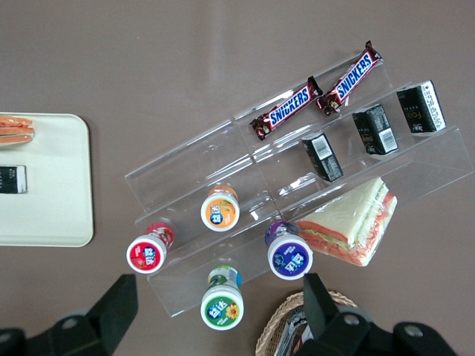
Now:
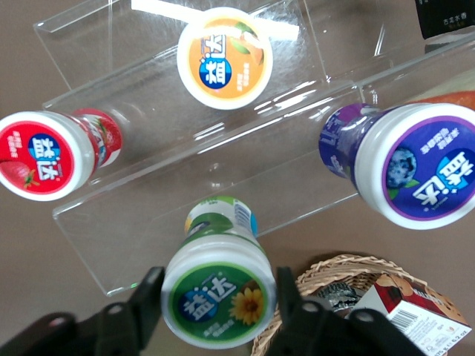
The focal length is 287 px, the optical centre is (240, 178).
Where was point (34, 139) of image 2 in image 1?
[145, 248]
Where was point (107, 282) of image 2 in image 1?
[171, 310]
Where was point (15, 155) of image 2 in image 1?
[137, 255]
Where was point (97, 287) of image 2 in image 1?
[153, 318]
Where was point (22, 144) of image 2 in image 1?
[140, 251]
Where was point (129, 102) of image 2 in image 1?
[171, 207]
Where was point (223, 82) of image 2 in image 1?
[219, 221]
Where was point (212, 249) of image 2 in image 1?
[218, 290]
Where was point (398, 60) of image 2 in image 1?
hidden
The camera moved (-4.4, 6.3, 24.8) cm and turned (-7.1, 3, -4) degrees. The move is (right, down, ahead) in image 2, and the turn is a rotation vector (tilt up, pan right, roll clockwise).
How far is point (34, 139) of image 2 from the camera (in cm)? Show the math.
In image 1: (145, 248)
Lens distortion: small
Without the rotation = (145, 248) rotated by (7.1, -3, 4) degrees = (127, 205)
Disparity in x = 127 - 34 = 93 px
Pixels from centre = 127 - 240 = -113 px
Depth = (focal length · move right - pixels from centre · move ahead) / disparity = (287 · (-4.4) - (-113) · 24.8) / 93 = (-1262.8 - (-2802.4)) / 93 = 1539.6 / 93 = 16.6 cm
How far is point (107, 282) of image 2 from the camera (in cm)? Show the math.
In image 1: (171, 310)
Lens distortion: small
Without the rotation = (171, 310) rotated by (7.1, -3, 4) degrees = (151, 265)
Disparity in x = 151 - 107 = 44 px
Pixels from centre = 151 - 240 = -89 px
Depth = (focal length · move right - pixels from centre · move ahead) / disparity = (287 · (-4.4) - (-89) · 24.8) / 44 = (-1262.8 - (-2207.2)) / 44 = 944.4 / 44 = 21.5 cm
